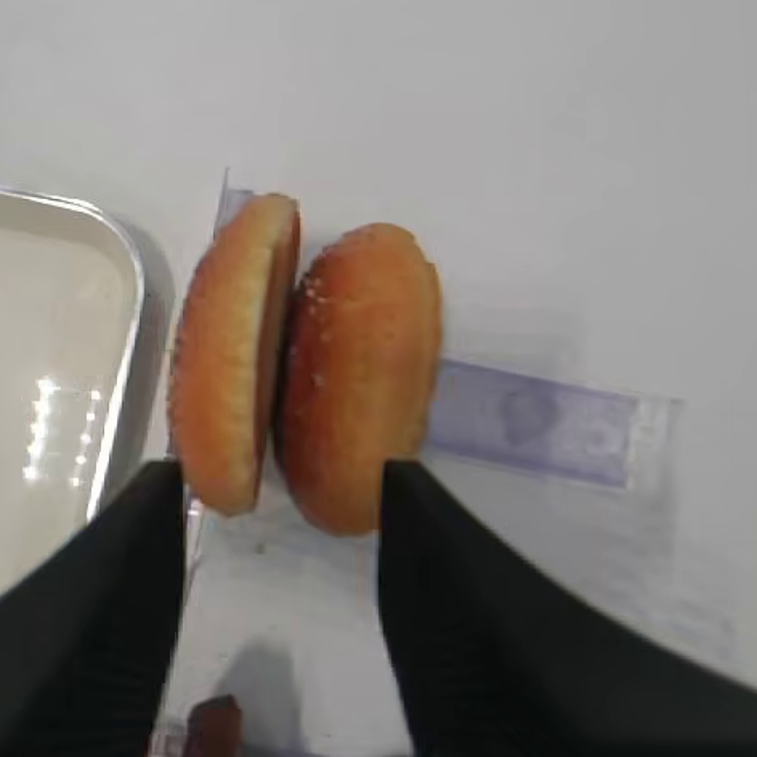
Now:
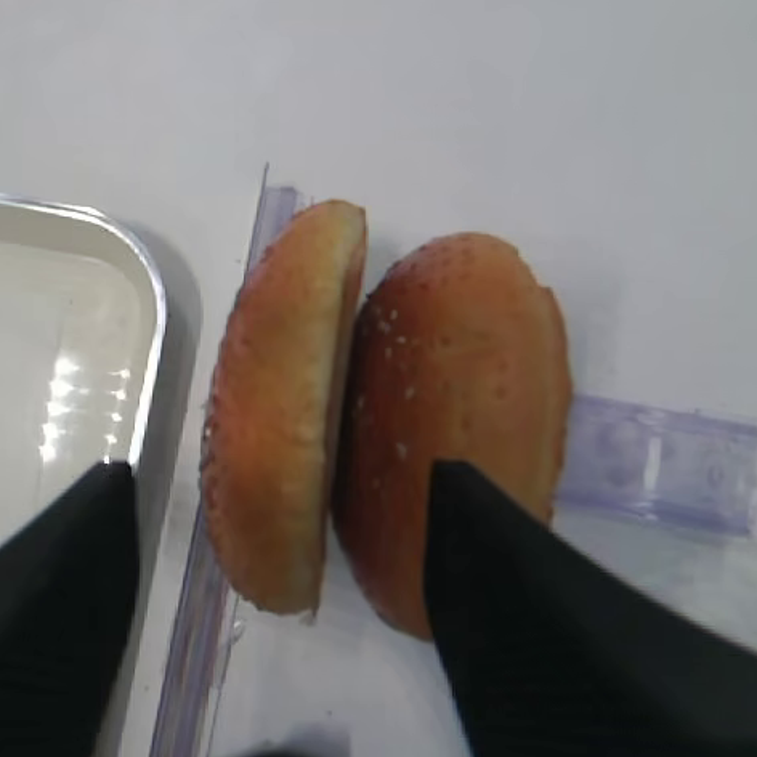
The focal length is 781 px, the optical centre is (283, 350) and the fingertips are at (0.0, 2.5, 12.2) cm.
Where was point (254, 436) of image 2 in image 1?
[204, 361]
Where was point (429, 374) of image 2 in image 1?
[338, 323]
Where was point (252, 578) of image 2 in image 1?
[201, 468]
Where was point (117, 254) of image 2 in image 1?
[104, 240]
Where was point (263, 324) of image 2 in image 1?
[213, 280]
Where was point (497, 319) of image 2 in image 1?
[390, 282]
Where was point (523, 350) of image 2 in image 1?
[407, 305]
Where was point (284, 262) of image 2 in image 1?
[230, 234]
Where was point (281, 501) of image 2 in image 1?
[223, 407]
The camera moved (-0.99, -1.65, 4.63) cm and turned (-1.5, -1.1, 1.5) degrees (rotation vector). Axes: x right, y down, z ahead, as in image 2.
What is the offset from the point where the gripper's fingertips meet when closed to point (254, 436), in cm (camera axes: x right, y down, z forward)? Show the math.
Match in image 1: (204, 361)
Lens distortion: small
Without the rotation = (204, 361) rotated by (1.5, 1.1, -1.5) degrees = (219, 342)
Parallax in y = 342 − 436 = -94 px
Pixels from centre = 342 − 350 = -8 px
Depth = (focal length × move down − pixels from centre × move ahead) ÷ parallax = (781 × (-1.65) − (-8) × 4.63) ÷ (-94) = (-1288.65 − (-37.04)) ÷ (-94) = -1251.61 ÷ (-94) = 13.3 cm
Right of the camera = (x − centre x) × depth ÷ focal length = (254 − 283) × 13.3 ÷ 781 = -0.5 cm
Down from the camera = (y − centre y) × depth ÷ focal length = (436 − 350) × 13.3 ÷ 781 = 1.5 cm
Offset = (right, down, depth) − fingertips = (-0.5, 1.5, 13.3) − (0.0, 2.5, 12.2) = (-0.5, -1.0, 1.1) cm
Between the fingers? maybe
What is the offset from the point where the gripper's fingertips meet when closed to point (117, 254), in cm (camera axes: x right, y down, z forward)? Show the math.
Match in image 1: (104, 240)
Lens distortion: small
Without the rotation = (104, 240) rotated by (1.5, 1.1, -1.5) degrees = (116, 224)
Parallax in y = 224 − 254 = -30 px
Pixels from centre = 224 − 350 = -126 px
Depth = (focal length × move down − pixels from centre × move ahead) ÷ parallax = (781 × (-1.65) − (-126) × 4.63) ÷ (-30) = (-1288.65 − (-583.38)) ÷ (-30) = -705.27 ÷ (-30) = 23.5 cm
Right of the camera = (x − centre x) × depth ÷ focal length = (117 − 283) × 23.5 ÷ 781 = -5.0 cm
Down from the camera = (y − centre y) × depth ÷ focal length = (254 − 350) × 23.5 ÷ 781 = -2.9 cm
Offset = (right, down, depth) − fingertips = (-5.0, -2.9, 23.5) − (0.0, 2.5, 12.2) = (-5.0, -5.4, 11.3) cm
Between the fingers? no
